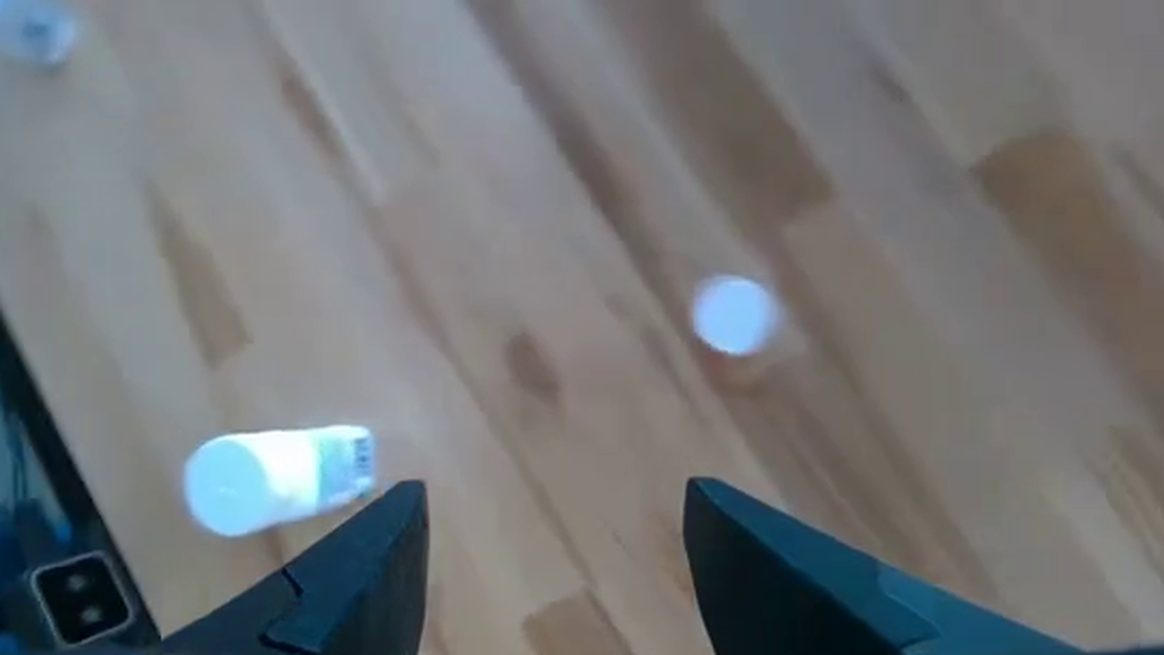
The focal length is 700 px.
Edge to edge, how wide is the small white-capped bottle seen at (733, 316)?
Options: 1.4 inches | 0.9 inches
1.4 inches
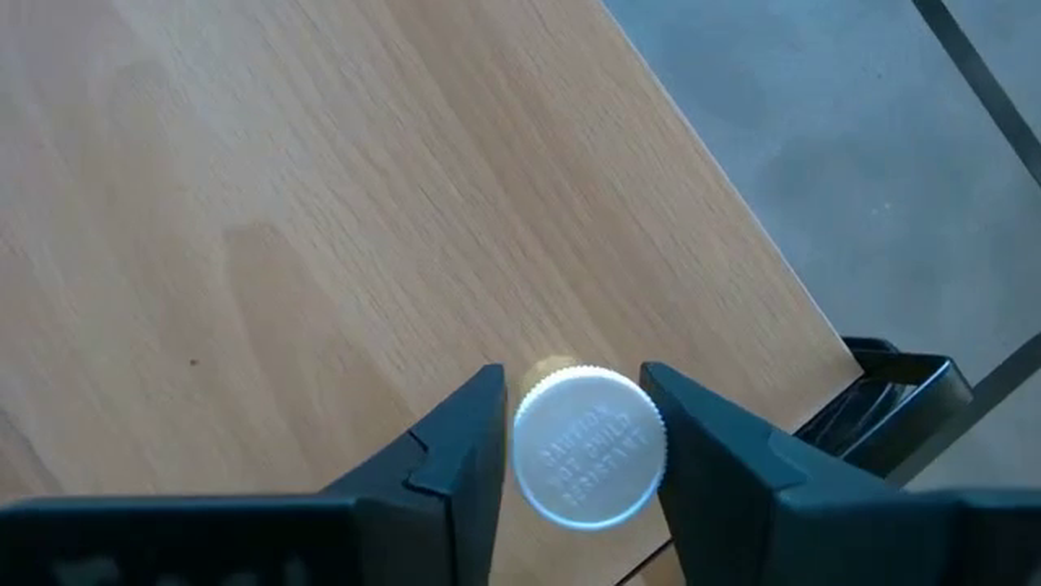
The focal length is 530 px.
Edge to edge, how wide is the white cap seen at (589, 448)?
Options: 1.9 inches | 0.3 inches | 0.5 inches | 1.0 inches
1.0 inches
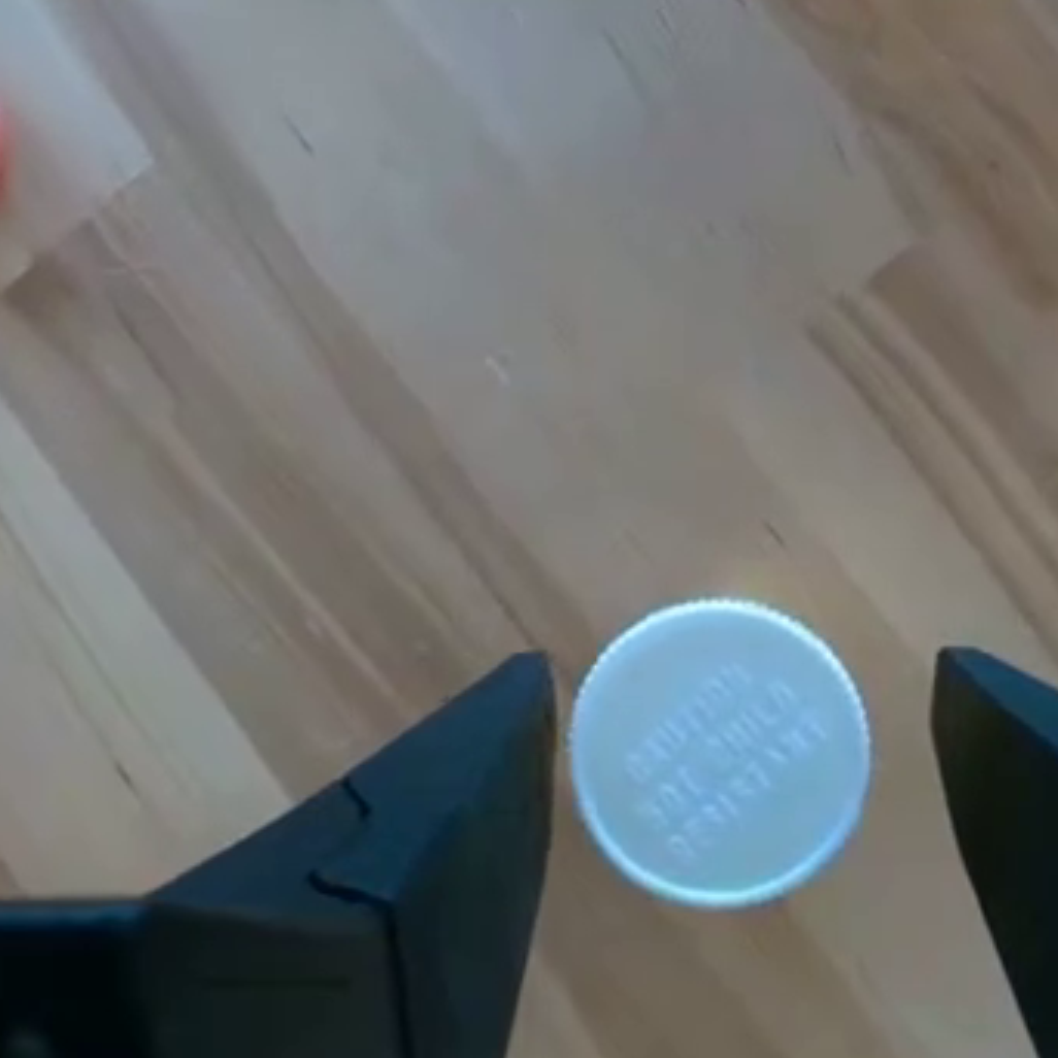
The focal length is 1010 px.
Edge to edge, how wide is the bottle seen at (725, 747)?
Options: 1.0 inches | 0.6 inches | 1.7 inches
1.0 inches
